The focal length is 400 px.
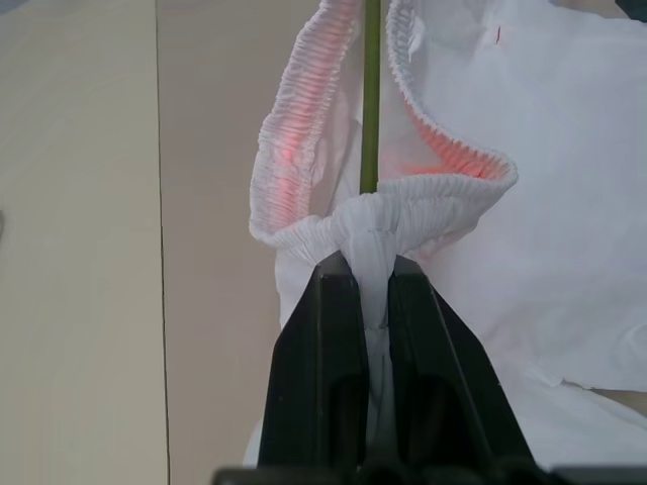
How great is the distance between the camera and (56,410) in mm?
297

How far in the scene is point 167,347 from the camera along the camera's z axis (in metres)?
0.288

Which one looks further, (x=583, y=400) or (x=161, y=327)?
(x=161, y=327)

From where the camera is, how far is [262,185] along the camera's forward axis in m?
0.150

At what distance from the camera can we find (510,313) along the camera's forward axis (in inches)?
8.25

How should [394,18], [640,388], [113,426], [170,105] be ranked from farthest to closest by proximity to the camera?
[170,105] > [113,426] > [640,388] > [394,18]

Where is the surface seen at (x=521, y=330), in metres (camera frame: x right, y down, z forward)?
(0.103, 0.045, 0.205)

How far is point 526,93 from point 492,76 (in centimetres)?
3.1

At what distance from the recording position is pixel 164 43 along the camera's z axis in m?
0.436

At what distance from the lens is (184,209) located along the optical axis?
33.3 centimetres

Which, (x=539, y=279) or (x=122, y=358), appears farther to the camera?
(x=122, y=358)

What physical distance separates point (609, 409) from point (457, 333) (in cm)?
17.1

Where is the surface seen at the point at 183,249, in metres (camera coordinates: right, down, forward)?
(-0.111, 0.004, 0.317)

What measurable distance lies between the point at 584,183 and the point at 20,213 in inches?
19.26

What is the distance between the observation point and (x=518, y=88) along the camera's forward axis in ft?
0.887

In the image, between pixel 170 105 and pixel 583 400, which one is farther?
pixel 170 105

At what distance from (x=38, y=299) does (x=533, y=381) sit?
15.14 inches

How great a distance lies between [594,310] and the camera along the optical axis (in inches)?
7.84

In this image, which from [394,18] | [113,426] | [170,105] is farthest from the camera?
[170,105]

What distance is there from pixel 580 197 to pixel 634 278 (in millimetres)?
52

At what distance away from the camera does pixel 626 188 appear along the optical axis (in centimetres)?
21.9

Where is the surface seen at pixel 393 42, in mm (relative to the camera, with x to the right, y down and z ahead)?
(22, -63, 123)

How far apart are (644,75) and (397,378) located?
293 millimetres
